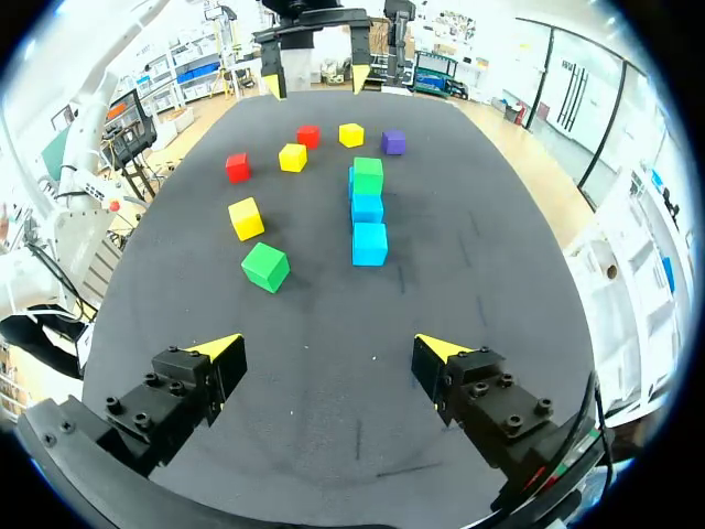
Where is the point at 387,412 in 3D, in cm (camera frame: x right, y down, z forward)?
(3.9, 12.3, 15.1)

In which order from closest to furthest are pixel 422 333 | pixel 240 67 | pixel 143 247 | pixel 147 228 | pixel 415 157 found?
pixel 422 333, pixel 143 247, pixel 147 228, pixel 415 157, pixel 240 67

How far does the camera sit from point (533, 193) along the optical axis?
4.923 ft

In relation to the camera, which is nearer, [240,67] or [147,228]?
[147,228]

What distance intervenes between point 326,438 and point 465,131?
0.612 meters

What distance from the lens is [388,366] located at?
174 mm

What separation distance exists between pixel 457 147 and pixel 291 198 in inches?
13.50

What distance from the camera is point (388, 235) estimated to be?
0.824ft

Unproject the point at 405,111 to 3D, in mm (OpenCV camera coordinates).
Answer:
(166, -354, 471)

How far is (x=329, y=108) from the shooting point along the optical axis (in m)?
0.470

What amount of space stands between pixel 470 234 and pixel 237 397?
30.4 cm

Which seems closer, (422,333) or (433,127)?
(422,333)

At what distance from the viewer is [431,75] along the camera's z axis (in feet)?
8.751

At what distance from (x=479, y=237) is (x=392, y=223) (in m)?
0.115

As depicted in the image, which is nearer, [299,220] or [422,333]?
[422,333]

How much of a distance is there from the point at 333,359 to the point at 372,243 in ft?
0.351

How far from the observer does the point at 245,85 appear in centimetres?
272.0

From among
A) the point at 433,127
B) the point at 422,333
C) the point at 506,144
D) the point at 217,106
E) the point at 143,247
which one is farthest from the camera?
the point at 217,106

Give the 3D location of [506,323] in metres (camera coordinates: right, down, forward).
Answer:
(0.175, 0.069, 0.188)

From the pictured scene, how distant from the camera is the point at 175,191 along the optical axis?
308 mm

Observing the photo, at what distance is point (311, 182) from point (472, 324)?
0.260 metres

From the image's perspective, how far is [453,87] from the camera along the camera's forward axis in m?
2.837

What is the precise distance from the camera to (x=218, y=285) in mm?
215
